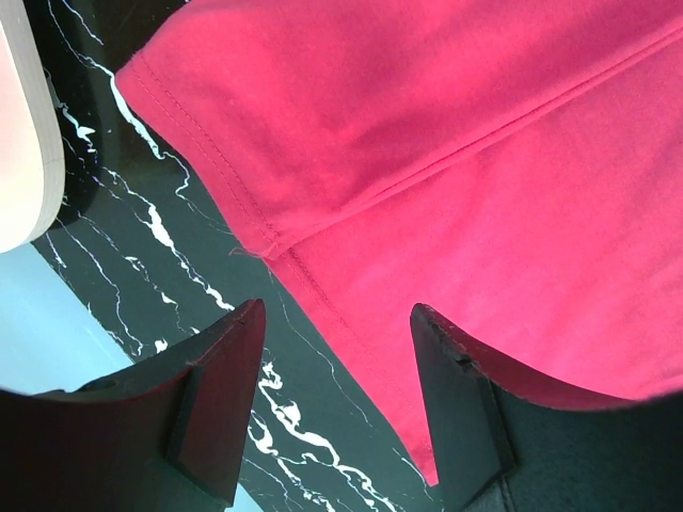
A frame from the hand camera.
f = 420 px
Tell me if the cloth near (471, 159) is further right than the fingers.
Yes
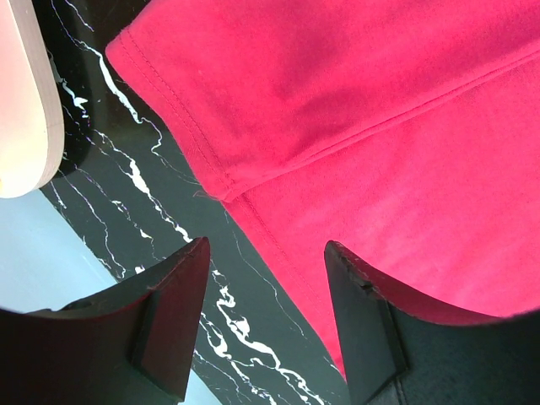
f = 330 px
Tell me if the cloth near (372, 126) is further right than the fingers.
Yes
